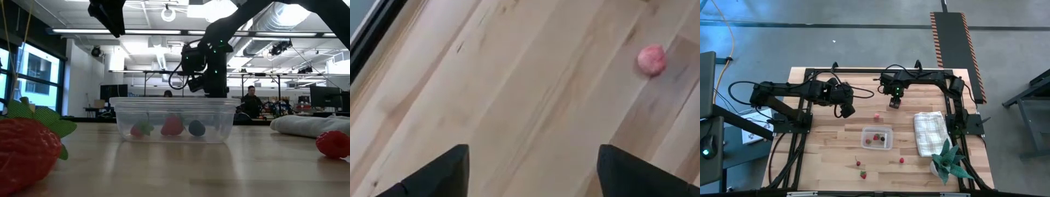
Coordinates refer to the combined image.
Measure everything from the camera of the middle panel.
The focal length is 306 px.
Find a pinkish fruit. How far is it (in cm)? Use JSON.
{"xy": [651, 58], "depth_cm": 31.4}
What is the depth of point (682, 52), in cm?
32.7
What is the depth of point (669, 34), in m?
0.334
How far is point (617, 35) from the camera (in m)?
0.346
